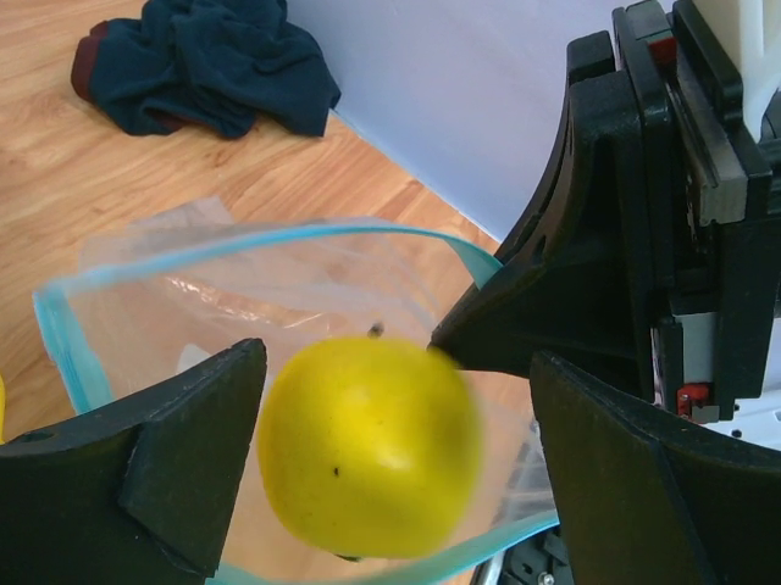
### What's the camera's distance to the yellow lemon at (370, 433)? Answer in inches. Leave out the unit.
6

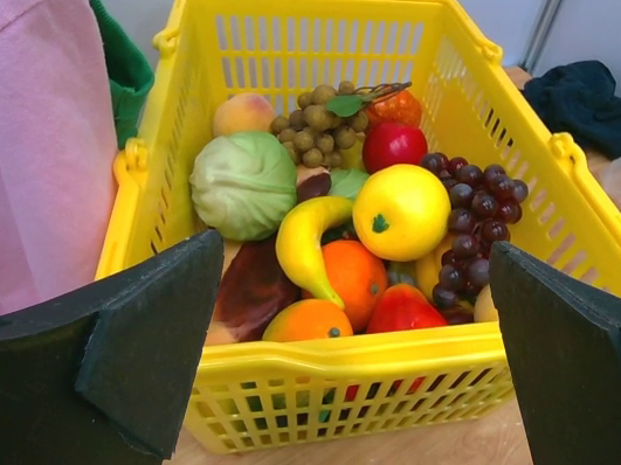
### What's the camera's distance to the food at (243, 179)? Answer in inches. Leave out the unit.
15

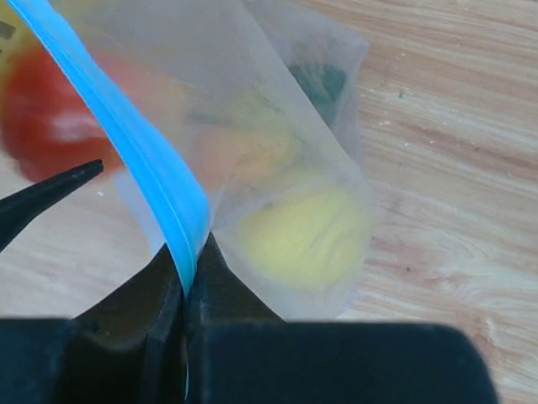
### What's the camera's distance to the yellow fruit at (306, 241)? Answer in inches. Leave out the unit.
15

